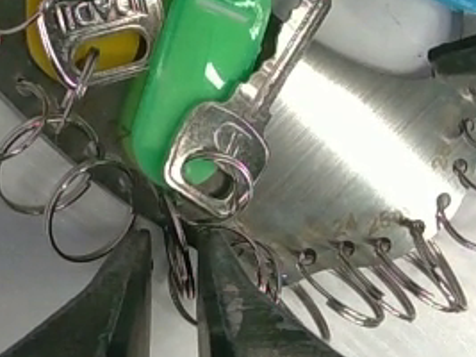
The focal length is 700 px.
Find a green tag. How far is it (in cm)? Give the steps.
Position in the image: (216, 4)
Edges: (154, 52), (238, 83)
Apparent size = √((238 − 154)² + (83 − 52)²) = 90 px
Actual size ≈ 1.8 cm
Depth = focal length × actual size / apparent size = 700 × 1.8 / 90 = 14.0 cm
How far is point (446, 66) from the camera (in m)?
0.11
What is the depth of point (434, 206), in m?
0.17
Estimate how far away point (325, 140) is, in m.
0.16
